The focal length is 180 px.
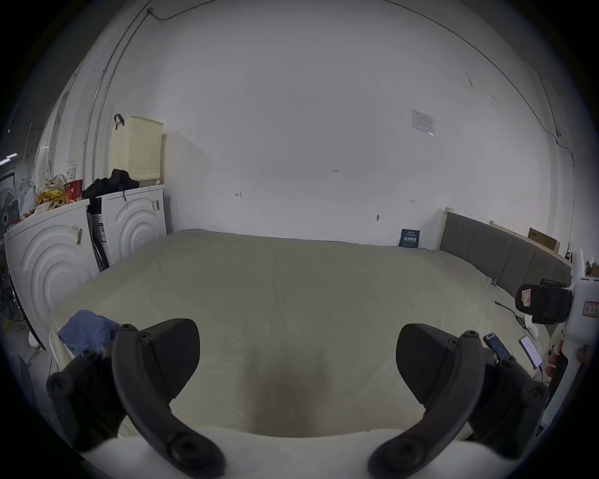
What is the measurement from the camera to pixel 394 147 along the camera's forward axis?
1.005 m

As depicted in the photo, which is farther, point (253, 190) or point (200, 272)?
point (253, 190)

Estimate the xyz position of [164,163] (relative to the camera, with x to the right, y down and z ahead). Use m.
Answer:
(-1.098, -0.626, 1.072)

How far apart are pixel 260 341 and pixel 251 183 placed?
3.295 ft

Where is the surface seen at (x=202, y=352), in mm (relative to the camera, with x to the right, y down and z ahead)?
(-218, 252, 306)

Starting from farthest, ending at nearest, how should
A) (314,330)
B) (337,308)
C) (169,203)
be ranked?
(169,203) → (337,308) → (314,330)

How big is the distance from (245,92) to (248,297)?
50.74 inches

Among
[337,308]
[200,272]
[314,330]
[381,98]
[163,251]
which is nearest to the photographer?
[314,330]

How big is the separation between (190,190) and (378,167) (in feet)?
4.481

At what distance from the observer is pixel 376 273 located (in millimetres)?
733

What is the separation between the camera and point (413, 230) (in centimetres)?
117.6

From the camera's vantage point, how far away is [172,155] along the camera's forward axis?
105.4cm

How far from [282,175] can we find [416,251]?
3.423ft

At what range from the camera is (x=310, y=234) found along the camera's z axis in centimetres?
121.3

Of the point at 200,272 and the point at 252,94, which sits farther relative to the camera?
the point at 252,94

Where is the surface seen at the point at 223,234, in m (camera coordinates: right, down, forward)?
(-0.503, -0.035, 1.098)

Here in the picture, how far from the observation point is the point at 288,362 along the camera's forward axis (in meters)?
0.321

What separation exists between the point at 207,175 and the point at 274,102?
0.696 meters

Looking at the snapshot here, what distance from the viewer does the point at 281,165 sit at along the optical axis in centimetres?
108.2

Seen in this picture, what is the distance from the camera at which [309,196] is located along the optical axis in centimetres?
113.6

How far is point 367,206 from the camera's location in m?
1.139

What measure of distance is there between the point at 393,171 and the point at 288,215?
2.609 feet
